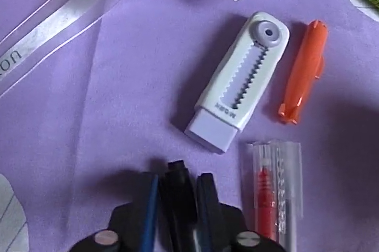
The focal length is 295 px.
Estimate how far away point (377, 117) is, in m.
0.15
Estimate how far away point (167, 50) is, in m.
0.15
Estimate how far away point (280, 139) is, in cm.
14.0
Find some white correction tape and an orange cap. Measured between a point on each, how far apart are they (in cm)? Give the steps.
White correction tape: pixel (240, 82), depth ≈ 13.2 cm
Orange cap: pixel (305, 71), depth ≈ 14.3 cm
Difference in the image plane ≈ 3.8 cm
Depth difference = 14.3 − 13.2 = 1.1 cm
Total distance = √(difference in the image plane² + depth difference²) = √(3.8² + 1.1²) = 4.0 cm
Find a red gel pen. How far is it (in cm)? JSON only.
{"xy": [264, 202], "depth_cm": 12.6}
